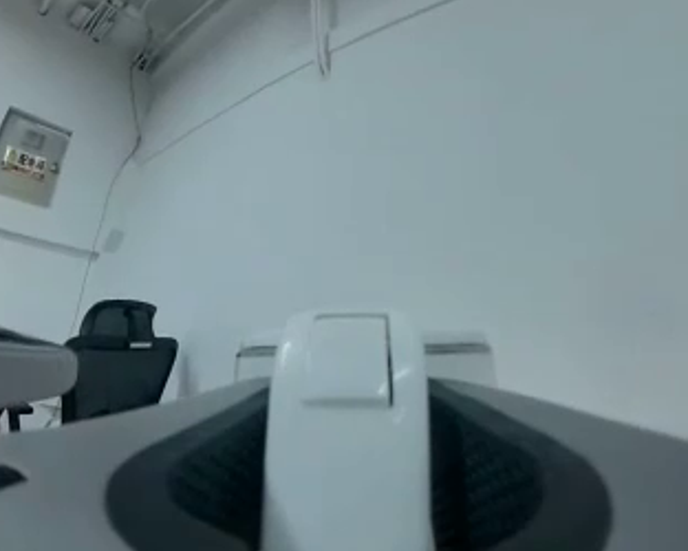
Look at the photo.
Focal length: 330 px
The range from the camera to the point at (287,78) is 116 cm.
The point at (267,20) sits 132 cm from the camera.
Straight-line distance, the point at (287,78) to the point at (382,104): 51 cm.
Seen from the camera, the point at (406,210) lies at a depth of 81 cm.
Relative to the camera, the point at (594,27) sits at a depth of 55 cm.
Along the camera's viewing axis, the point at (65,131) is 156 cm out.
